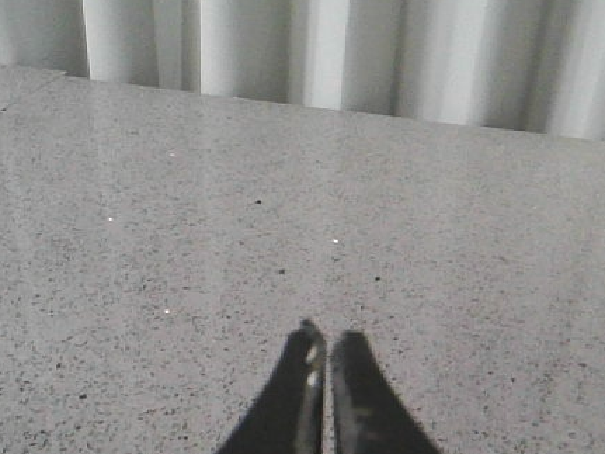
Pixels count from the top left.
Please report the distance between the lens and the spot at 428,87. Reply in plain English. Answer: Approximately 67.7 cm.
Depth to the spot at 225,420, please. Reply in plain English. Answer: Somewhere near 32.5 cm.
the depth at the spot at 583,187? Reply in plain English. Answer: It's about 55.3 cm away.
Range to the spot at 253,260? Reply in plain English. Answer: Estimated at 44.1 cm.
